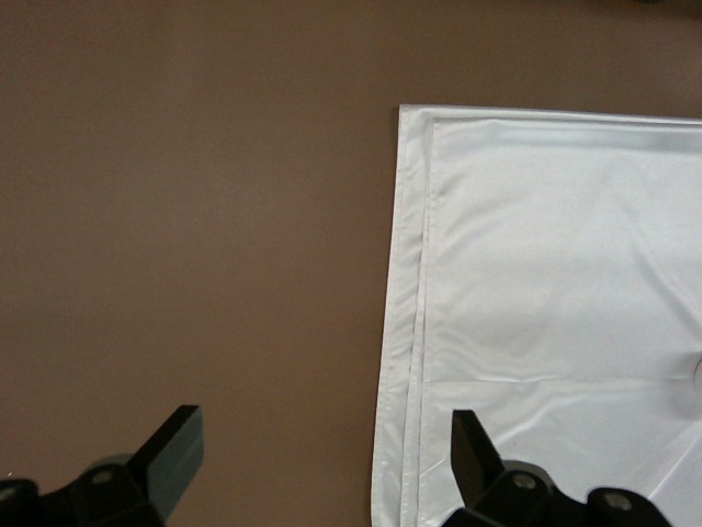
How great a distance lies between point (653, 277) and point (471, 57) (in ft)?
1.264

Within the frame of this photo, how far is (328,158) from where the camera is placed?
1.853ft

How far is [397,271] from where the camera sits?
22.63 inches

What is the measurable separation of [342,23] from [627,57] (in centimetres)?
37.6

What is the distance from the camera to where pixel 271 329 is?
0.584 meters

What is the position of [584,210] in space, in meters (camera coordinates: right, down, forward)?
(0.308, -0.078, 0.567)

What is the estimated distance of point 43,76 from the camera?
558 millimetres

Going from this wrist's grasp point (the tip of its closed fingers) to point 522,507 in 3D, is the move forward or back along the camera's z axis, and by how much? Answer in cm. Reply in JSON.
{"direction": "back", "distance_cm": 6.7}

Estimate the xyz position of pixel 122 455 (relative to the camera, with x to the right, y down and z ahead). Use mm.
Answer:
(-326, 262, 592)

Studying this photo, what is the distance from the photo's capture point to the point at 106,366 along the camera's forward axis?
0.587m

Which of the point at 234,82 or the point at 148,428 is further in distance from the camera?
the point at 148,428

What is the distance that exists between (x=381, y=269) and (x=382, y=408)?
0.195 metres

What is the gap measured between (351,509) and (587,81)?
26.35 inches

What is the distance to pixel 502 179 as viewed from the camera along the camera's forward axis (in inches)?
22.18

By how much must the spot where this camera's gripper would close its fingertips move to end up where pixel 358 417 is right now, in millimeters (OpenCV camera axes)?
(15, 146, 429)

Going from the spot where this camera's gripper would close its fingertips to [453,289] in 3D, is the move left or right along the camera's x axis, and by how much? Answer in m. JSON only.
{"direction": "right", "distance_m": 0.145}

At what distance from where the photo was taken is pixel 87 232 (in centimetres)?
57.3

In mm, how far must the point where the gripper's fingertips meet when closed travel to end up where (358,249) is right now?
419

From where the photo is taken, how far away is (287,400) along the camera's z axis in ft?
1.941

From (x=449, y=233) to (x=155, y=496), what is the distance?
1.640ft

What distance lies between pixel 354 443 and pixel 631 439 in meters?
0.390

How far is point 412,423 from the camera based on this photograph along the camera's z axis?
59.2 cm

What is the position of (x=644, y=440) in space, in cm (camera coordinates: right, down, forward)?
(40.9, 24.3, 59.4)
